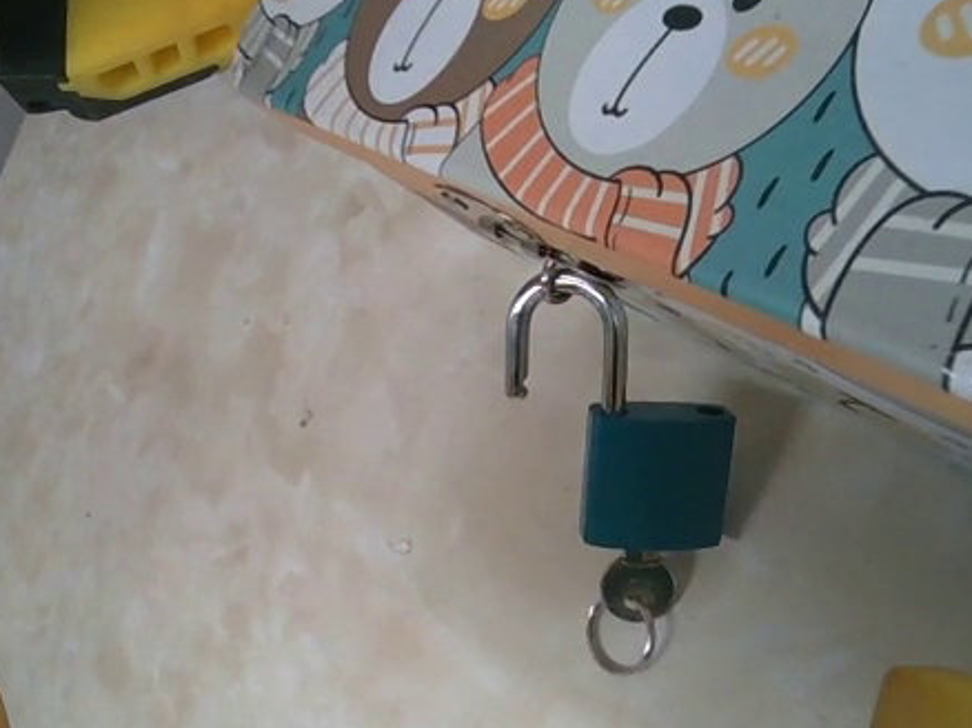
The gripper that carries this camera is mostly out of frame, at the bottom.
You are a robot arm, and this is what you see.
does the gripper need to shift left to line up with the colourful LOVE tin at (x=771, y=87)
Yes or no?

no

How far across, left or right, is the teal padlock at (x=660, y=471) from the jaws?

right by 37 millimeters

After going 15 millimeters forward, am I still short of the colourful LOVE tin at (x=771, y=87)? Yes or no?

yes

The small dark key at (x=635, y=587) sideways from the fingers: how far?

right by 36 millimeters

Checking: how far is the small dark key at (x=635, y=587) from my camera right now?

roughly 158 millimeters

Tell me whether the jaws would still fall short of the teal padlock at (x=660, y=471) once pushed 30 millimeters along their axis. Yes or no?

yes

